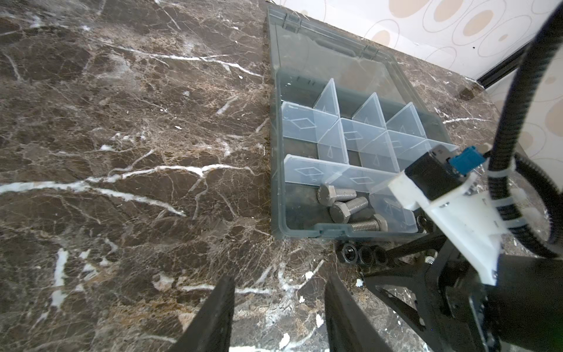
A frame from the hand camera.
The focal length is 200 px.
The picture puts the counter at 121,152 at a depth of 199 millimeters.
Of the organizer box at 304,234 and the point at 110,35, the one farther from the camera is the point at 110,35.
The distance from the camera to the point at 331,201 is 232 millimeters.
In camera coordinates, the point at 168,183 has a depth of 202 millimeters.
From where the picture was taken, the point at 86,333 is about 143 millimeters away.
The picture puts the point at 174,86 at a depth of 250 millimeters.
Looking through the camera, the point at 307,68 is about 355 millimeters away.
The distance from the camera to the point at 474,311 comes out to 126 millimeters.
